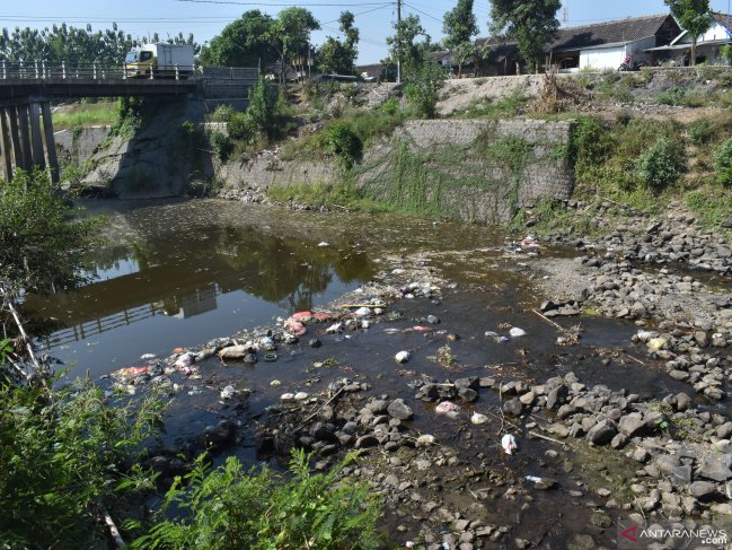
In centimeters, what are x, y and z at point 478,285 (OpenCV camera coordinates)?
(231, 21, 1212)

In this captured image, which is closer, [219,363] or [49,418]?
[49,418]

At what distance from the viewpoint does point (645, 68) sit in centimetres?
2047

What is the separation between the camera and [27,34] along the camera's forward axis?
67.0 metres

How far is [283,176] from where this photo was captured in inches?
924

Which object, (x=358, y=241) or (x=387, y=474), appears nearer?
(x=387, y=474)

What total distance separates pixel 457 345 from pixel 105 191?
23.3 m

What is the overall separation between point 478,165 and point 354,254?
548 cm

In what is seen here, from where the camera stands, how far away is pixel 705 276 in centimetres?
1196

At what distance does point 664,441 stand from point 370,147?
16398 millimetres

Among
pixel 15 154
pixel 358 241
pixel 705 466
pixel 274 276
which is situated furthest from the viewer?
pixel 15 154

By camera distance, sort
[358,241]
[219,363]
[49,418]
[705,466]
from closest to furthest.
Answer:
[49,418], [705,466], [219,363], [358,241]

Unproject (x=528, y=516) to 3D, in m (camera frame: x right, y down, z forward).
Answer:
(1.49, 2.21, 5.42)

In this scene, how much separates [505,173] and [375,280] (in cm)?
683

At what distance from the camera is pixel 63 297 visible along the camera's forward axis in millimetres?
12604

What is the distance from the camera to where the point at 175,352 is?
949cm

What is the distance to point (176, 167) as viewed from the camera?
89.3ft

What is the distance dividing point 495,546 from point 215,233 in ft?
51.1

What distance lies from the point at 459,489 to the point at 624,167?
12.6 metres

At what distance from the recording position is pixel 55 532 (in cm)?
310

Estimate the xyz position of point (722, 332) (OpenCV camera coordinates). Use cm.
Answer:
(546, 88, 903)

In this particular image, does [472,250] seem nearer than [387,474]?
No

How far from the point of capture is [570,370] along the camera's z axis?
8.19m
